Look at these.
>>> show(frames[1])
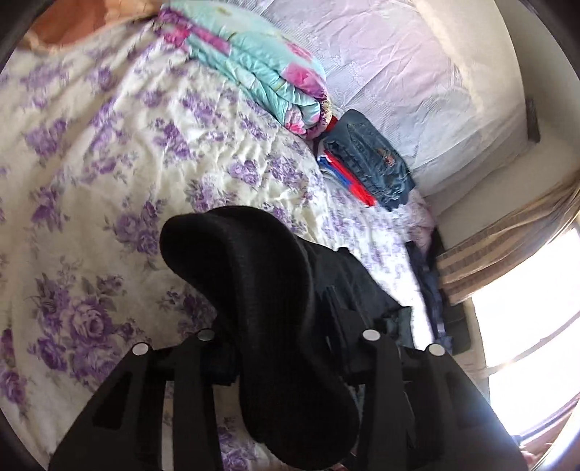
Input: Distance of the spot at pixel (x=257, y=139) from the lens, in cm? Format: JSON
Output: {"value_cm": 31.0}
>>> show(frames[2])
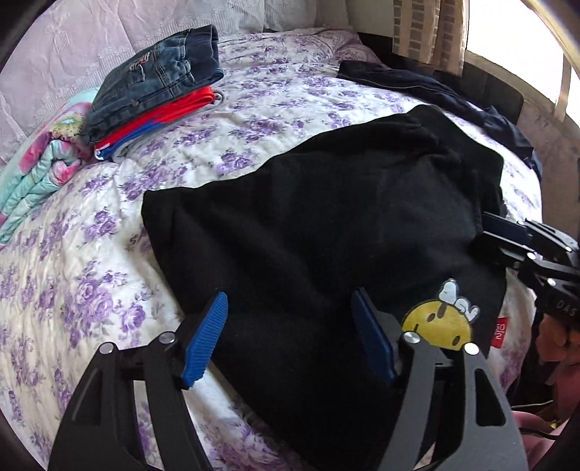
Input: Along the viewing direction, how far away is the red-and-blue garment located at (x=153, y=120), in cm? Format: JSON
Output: {"value_cm": 27.0}
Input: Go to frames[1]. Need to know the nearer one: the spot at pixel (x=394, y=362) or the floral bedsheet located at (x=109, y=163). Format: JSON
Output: {"value": "spot at pixel (x=394, y=362)"}
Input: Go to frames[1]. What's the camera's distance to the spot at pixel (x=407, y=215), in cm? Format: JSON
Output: {"value_cm": 95.0}
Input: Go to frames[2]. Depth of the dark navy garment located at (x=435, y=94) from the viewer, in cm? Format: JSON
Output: {"value_cm": 36.3}
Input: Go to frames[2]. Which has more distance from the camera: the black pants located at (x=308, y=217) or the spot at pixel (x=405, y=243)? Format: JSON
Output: {"value": "black pants located at (x=308, y=217)"}
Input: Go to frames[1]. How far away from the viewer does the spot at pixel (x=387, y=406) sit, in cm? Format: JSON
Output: {"value_cm": 4.4}
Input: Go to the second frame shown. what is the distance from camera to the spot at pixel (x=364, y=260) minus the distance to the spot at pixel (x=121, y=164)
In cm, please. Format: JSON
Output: {"value_cm": -13.3}
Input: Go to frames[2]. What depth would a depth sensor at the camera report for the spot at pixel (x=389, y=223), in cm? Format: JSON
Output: {"value_cm": 12.4}
